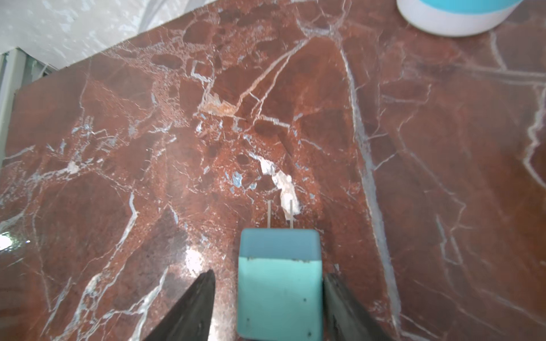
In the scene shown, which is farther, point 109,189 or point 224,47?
point 224,47

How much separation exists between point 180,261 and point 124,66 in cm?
19.6

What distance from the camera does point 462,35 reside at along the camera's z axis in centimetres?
14.7

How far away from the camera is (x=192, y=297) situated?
0.245 ft

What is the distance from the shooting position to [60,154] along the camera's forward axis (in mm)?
173

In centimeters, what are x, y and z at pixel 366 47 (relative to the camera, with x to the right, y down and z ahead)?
(8.3, -9.7, 16.0)

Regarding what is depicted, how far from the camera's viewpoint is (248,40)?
0.184 m

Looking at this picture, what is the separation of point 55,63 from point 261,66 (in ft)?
1.013

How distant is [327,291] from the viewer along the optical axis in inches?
3.44

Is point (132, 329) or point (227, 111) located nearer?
point (132, 329)

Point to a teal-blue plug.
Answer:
[279,283]

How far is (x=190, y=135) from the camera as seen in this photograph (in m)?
0.157

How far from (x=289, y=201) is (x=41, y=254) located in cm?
18.8

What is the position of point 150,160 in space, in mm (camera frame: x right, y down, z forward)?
(-94, -8, 155)

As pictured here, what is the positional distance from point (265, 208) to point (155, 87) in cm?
15.3

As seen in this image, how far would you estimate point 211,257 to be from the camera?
12.3 cm

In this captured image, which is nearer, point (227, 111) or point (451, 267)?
point (451, 267)

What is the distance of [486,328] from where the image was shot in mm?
93
